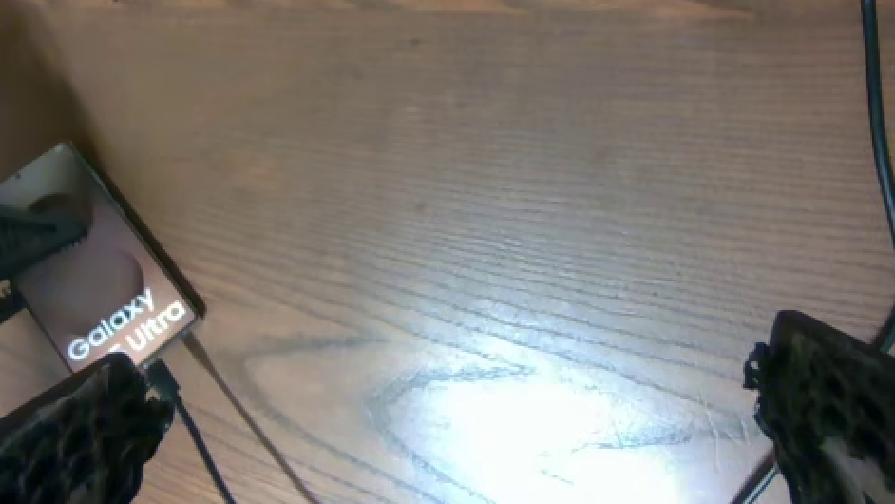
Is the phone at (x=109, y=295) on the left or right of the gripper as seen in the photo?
left
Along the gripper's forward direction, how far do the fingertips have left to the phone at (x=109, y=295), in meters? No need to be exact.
0.24 m
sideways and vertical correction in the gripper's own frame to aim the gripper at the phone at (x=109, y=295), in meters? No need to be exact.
left 0.20 m; down 0.17 m
